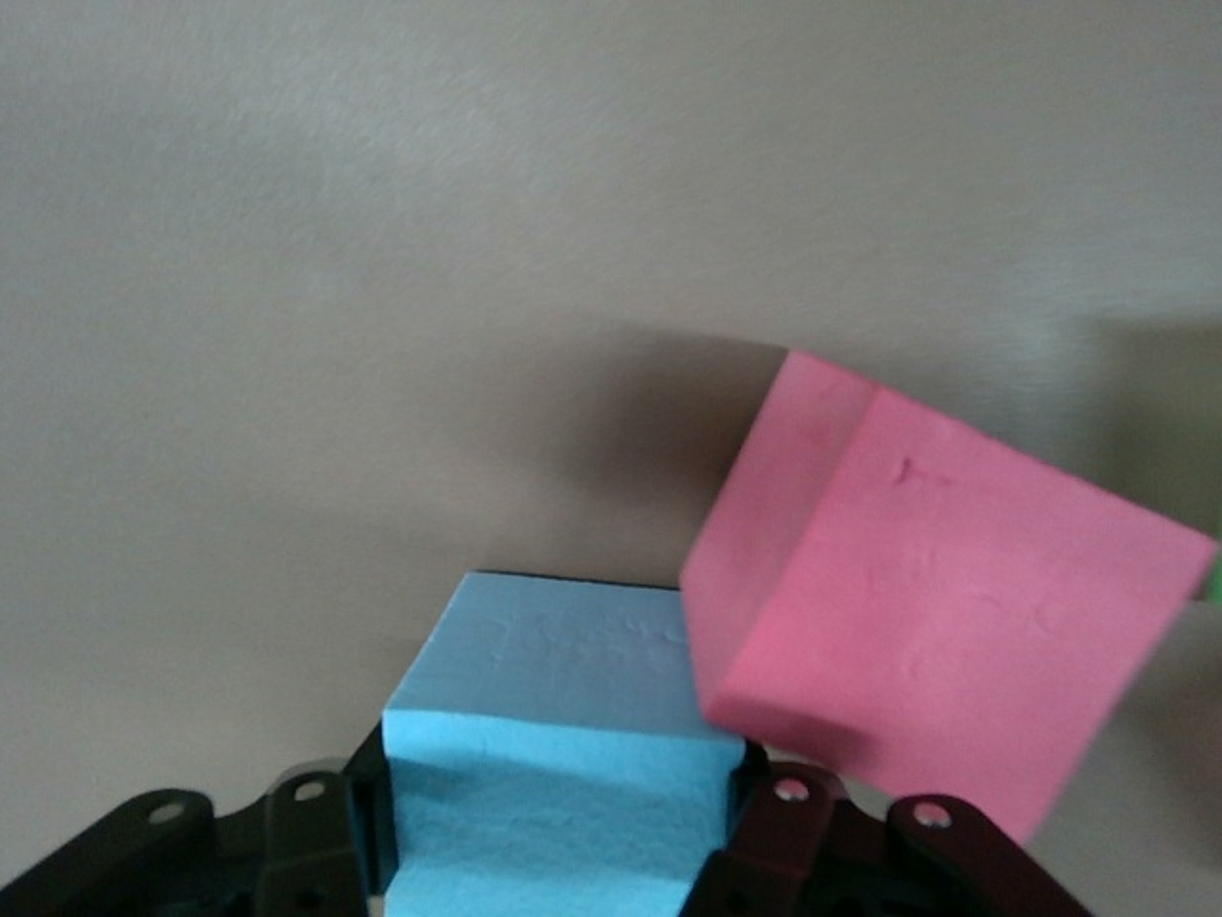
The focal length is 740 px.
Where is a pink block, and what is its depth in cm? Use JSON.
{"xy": [927, 612], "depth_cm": 11.7}
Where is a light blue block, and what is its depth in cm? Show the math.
Location: (558, 763)
Edges: (386, 745), (741, 745)
Span in the image = 741 - 386 = 355 px
Actual span ≈ 6.1 cm
Depth = focal length · actual span / span in the image = 740 · 6.1 / 355 = 12.7 cm
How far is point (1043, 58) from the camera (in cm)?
15.1
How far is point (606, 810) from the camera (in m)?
0.126
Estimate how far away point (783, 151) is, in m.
0.157
